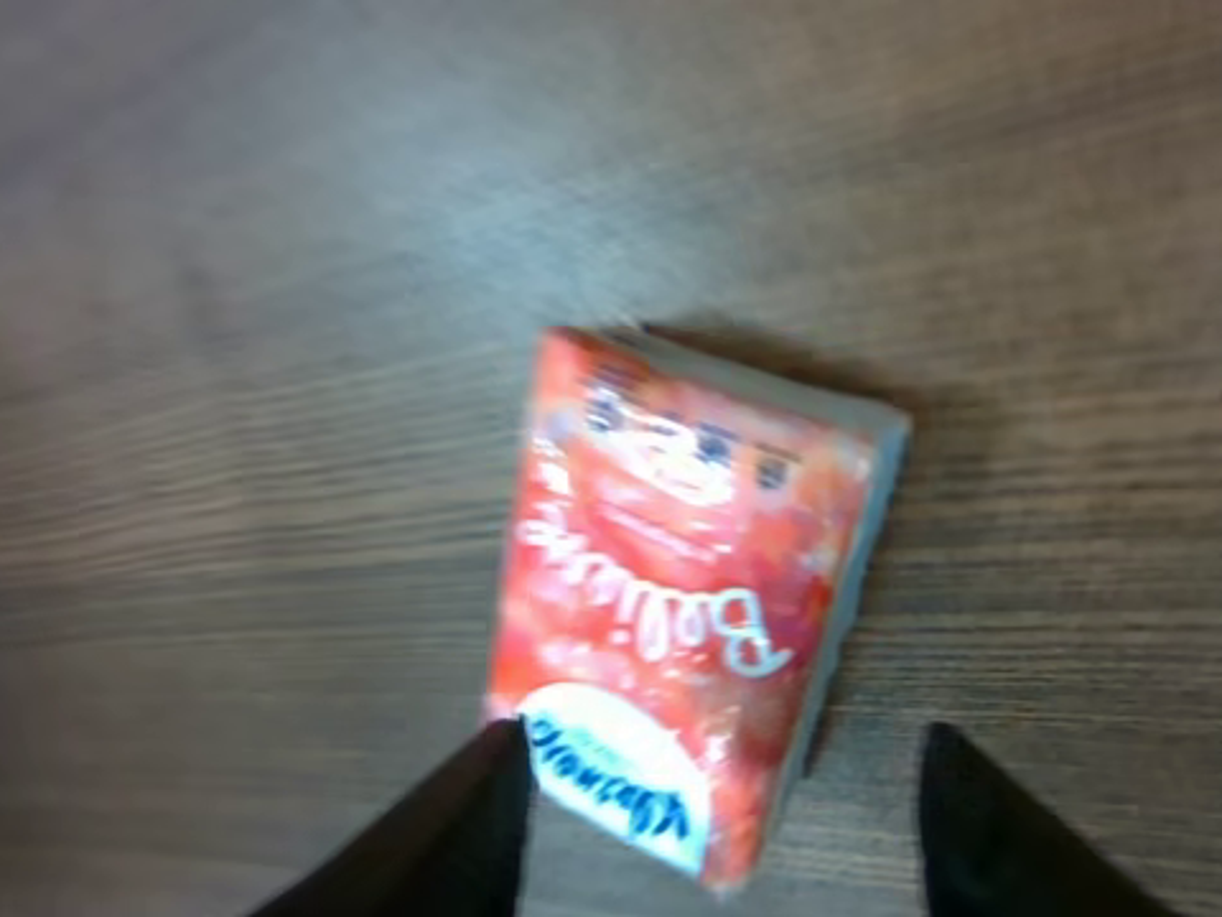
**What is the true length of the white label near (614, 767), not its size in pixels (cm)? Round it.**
It comes to about 3 cm.

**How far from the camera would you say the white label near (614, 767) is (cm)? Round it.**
That's 12 cm.

